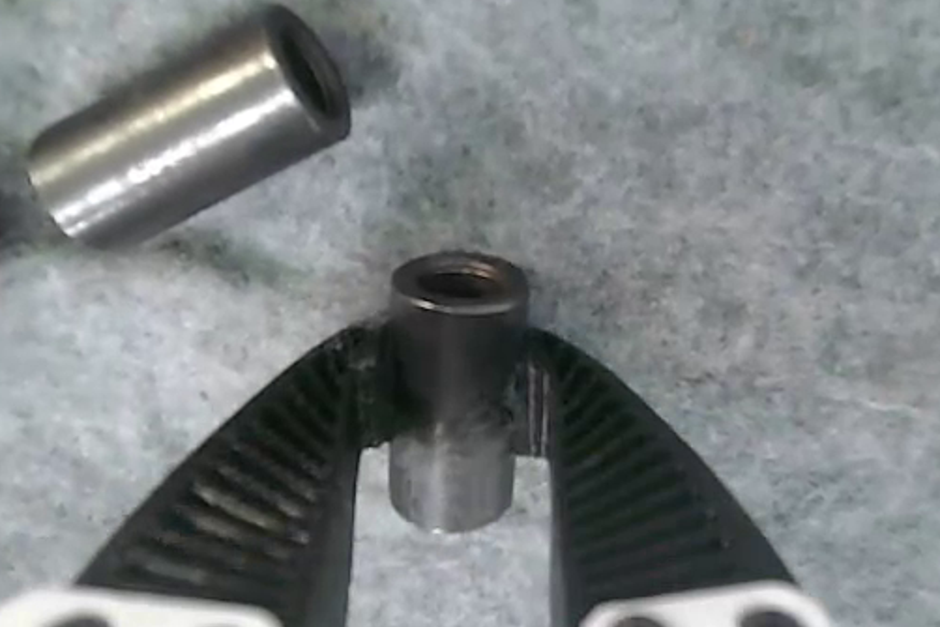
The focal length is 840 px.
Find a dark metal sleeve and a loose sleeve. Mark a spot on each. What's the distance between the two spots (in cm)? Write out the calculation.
Dark metal sleeve: at (455, 480), depth ≈ 11.0 cm
Loose sleeve: at (188, 150), depth ≈ 9.6 cm
Gap in the image plane ≈ 5.1 cm
Depth gap = 11.0 - 9.6 = 1.4 cm
Total distance = √(gap in the image plane² + depth gap²) = √(5.1² + 1.4²) = 5.3 cm
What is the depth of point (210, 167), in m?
0.097
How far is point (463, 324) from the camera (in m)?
0.102
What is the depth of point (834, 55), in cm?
10.6
